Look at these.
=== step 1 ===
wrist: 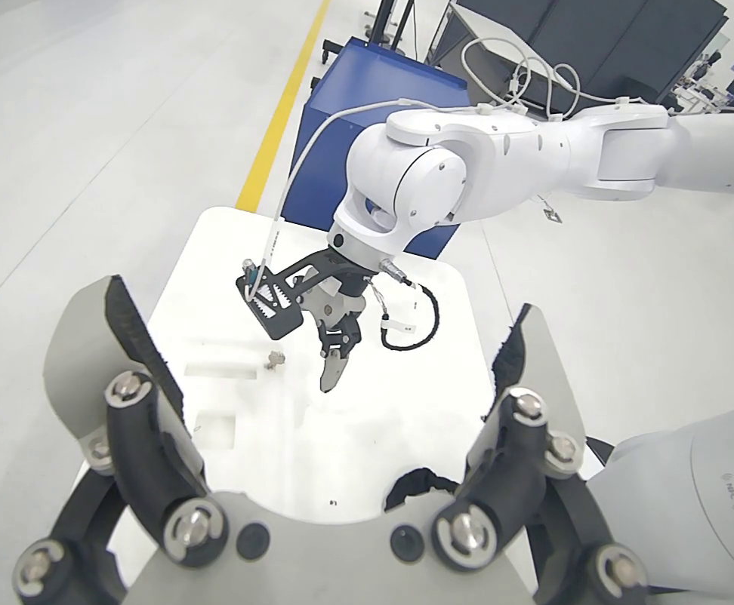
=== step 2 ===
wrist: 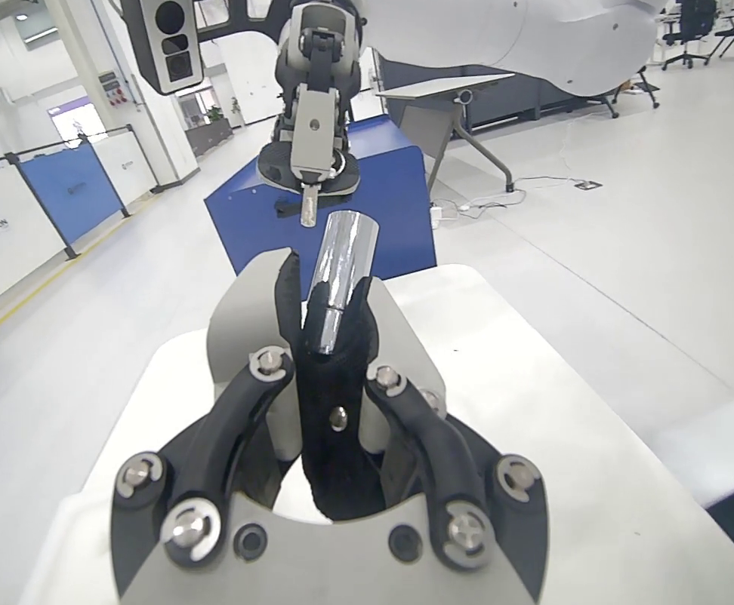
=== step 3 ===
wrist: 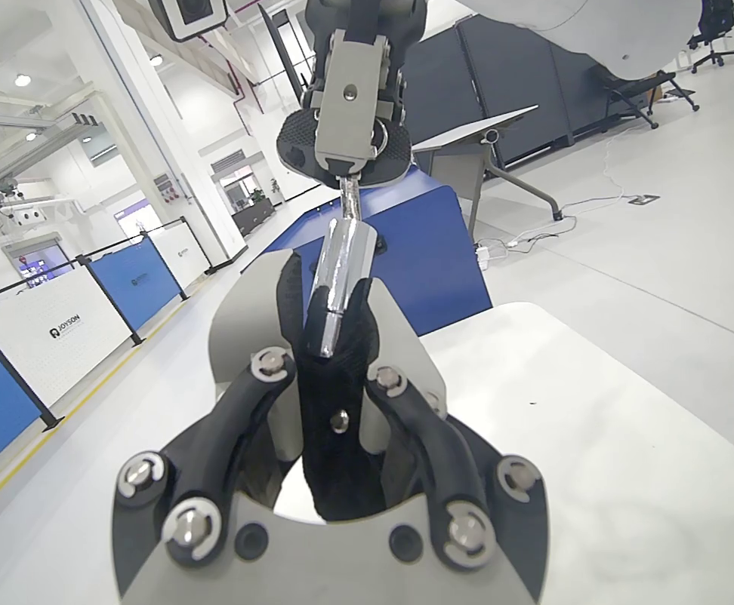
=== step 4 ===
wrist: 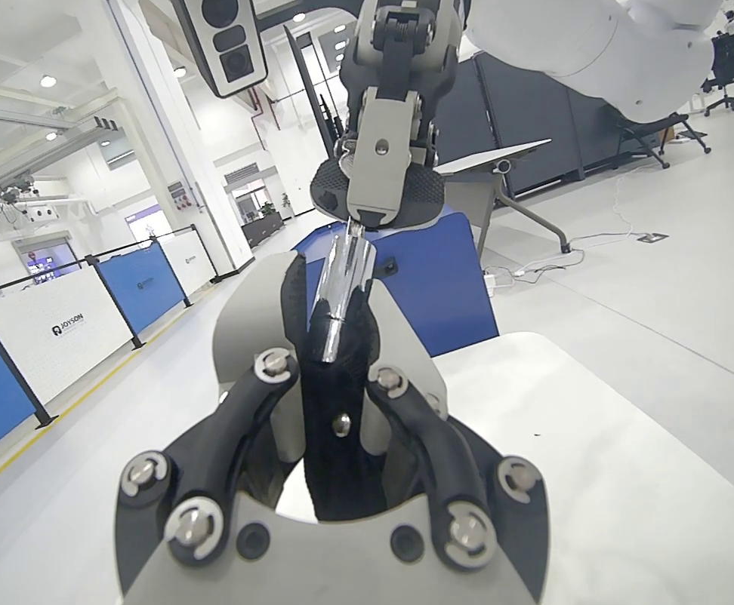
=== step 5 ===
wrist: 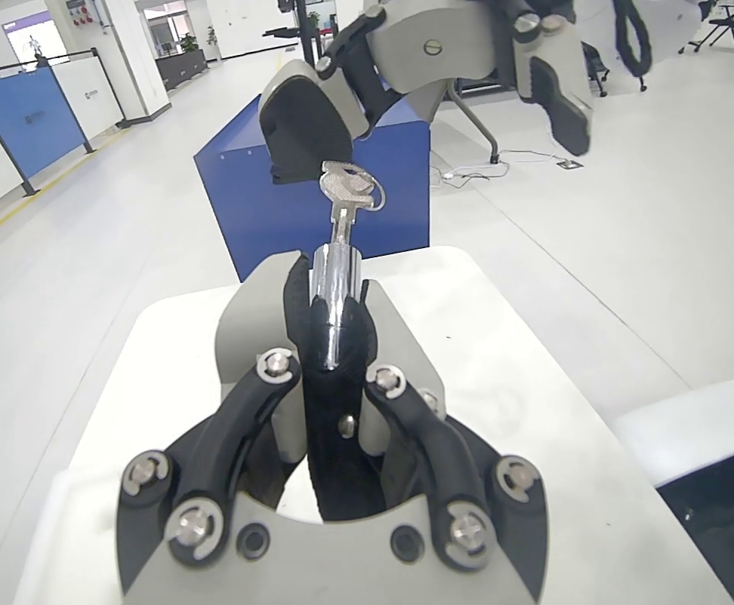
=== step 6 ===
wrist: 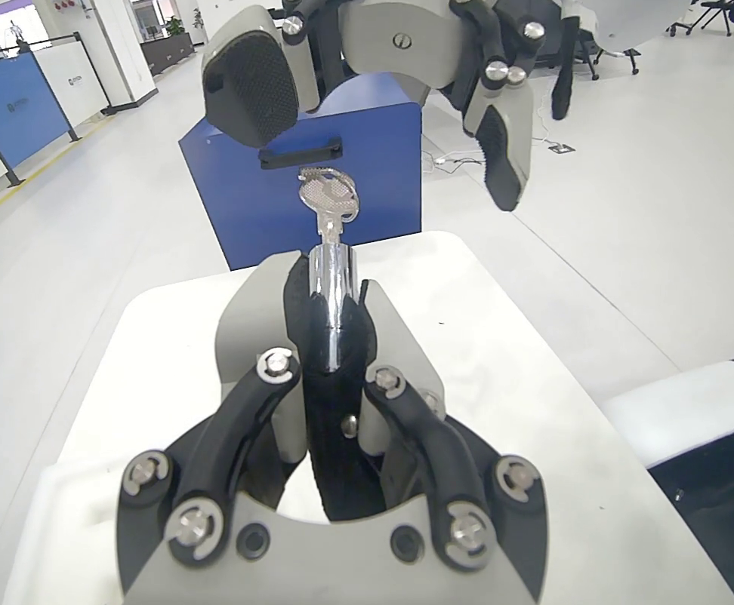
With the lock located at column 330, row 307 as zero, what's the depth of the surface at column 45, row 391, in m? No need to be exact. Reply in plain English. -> The distance from the camera to the surface at column 45, row 391 minus the distance to the lock located at column 330, row 307 comes out to 1.1 meters.
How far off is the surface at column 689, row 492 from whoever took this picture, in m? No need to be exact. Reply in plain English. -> Relative to the camera, the surface at column 689, row 492 sits at a depth of 0.6 meters.
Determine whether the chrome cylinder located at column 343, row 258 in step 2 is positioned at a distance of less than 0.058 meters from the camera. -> No.
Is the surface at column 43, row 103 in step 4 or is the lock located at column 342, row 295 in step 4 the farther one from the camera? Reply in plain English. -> Out of the surface at column 43, row 103 in step 4 and the lock located at column 342, row 295 in step 4, the one further from the camera is the surface at column 43, row 103 in step 4.
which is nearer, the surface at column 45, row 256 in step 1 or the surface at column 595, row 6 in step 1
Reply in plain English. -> Measured from the camera, the closer of the surface at column 45, row 256 in step 1 and the surface at column 595, row 6 in step 1 is the surface at column 45, row 256 in step 1.
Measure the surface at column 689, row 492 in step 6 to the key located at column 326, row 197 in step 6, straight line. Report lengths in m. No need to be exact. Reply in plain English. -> Going straight from the surface at column 689, row 492 in step 6 to the key located at column 326, row 197 in step 6 covers 0.8 meters.
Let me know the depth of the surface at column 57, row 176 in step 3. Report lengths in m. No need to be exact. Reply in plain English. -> Relative to the camera, the surface at column 57, row 176 in step 3 sits at a depth of 5.4 meters.
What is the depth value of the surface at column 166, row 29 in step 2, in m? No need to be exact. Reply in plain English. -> The surface at column 166, row 29 in step 2 appears at a camera distance of 0.2 meters.
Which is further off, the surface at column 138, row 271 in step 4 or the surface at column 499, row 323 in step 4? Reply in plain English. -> Depth comparison of the surface at column 138, row 271 in step 4 and the surface at column 499, row 323 in step 4: the farther is the surface at column 138, row 271 in step 4.
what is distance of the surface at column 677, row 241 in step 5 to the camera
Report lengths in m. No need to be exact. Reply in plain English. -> The camera sees the surface at column 677, row 241 in step 5 at a depth of 1.7 meters.
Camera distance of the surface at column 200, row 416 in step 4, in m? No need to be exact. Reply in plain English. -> The scene depth at the surface at column 200, row 416 in step 4 is 2.0 meters.
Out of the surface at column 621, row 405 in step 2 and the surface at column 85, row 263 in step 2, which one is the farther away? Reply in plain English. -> Comparing how far the surface at column 621, row 405 in step 2 and the surface at column 85, row 263 in step 2 are from the camera, the farther is the surface at column 85, row 263 in step 2.
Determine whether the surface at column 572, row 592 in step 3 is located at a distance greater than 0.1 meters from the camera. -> Yes.
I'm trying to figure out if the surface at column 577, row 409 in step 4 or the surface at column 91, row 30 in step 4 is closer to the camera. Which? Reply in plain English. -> In the comparison between the surface at column 577, row 409 in step 4 and the surface at column 91, row 30 in step 4, the closer to the camera is the surface at column 577, row 409 in step 4.
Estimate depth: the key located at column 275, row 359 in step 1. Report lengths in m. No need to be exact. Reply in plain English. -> Measured from the camera, the key located at column 275, row 359 in step 1 is 0.5 meters away.
